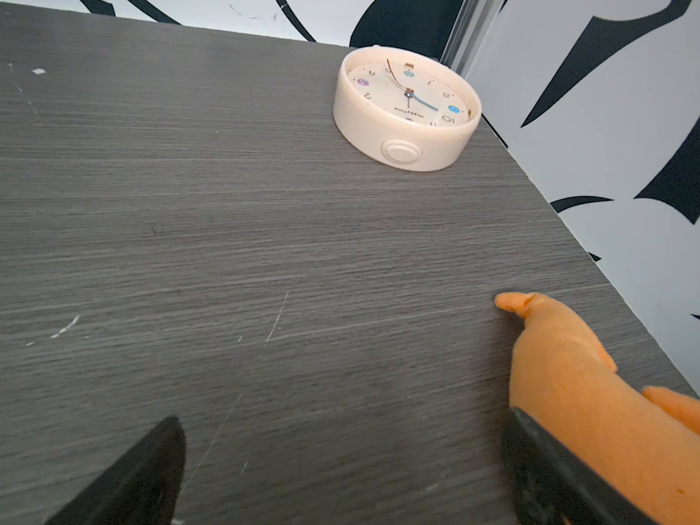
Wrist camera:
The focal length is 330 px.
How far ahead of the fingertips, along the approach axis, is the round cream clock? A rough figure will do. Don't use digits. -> two hundred twenty-four millimetres
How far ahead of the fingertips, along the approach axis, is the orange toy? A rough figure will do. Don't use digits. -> nine millimetres
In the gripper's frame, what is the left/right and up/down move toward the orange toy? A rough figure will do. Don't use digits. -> right: one hundred one millimetres and down: twenty-one millimetres
